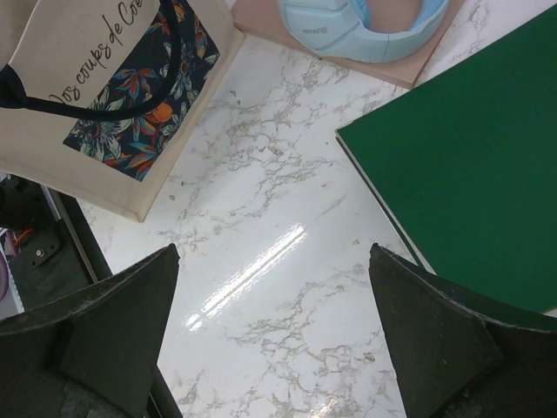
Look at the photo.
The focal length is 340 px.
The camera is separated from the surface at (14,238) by 57 centimetres.
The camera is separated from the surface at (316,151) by 46 centimetres.
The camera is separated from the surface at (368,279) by 39 centimetres.
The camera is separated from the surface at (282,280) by 42 centimetres.
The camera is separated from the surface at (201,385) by 42 centimetres.
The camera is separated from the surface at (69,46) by 33 centimetres.
